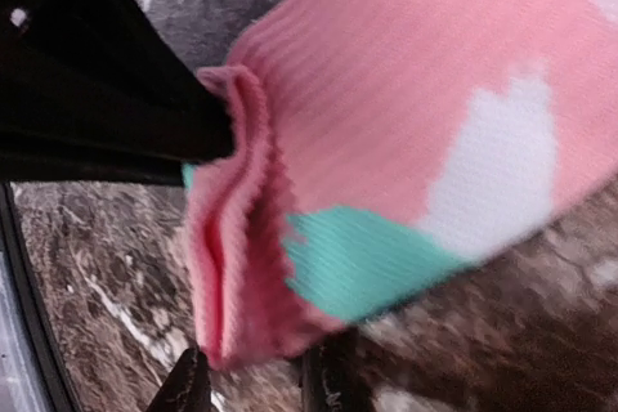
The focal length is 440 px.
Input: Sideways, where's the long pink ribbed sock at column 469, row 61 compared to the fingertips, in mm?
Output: right: 40 millimetres
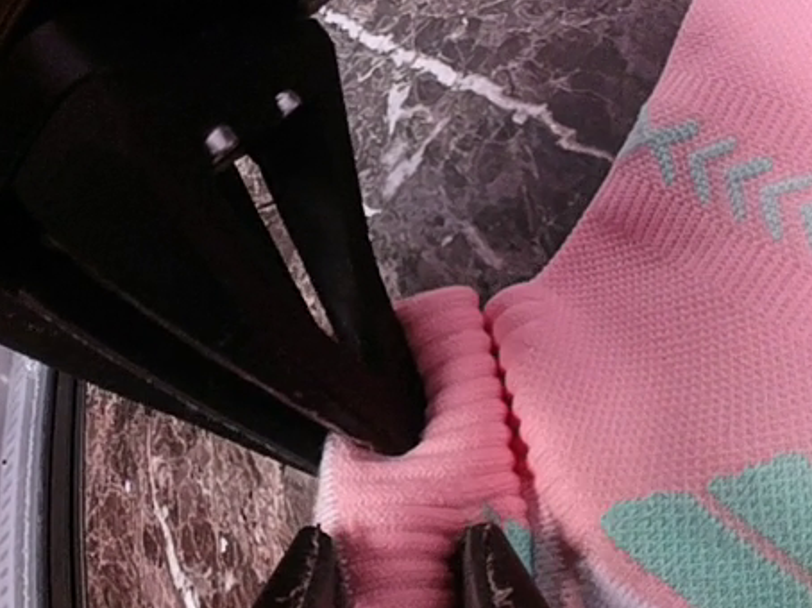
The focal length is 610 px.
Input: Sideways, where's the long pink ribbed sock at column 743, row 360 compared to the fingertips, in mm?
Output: right: 52 millimetres
